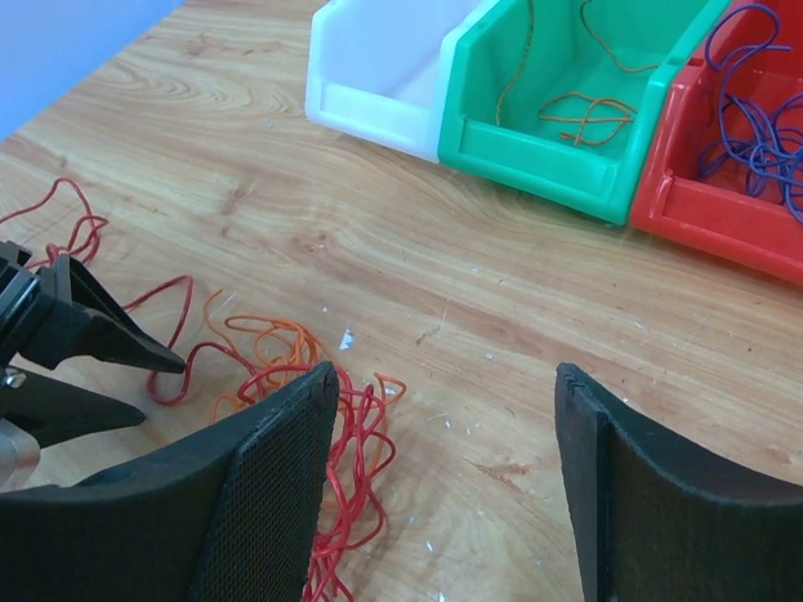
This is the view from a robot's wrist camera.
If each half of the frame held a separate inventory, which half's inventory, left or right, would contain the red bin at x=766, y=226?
Right
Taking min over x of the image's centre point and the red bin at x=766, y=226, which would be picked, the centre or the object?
The centre
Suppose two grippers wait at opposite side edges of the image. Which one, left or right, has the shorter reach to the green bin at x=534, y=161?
Right
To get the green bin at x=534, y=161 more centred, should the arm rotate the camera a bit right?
Yes
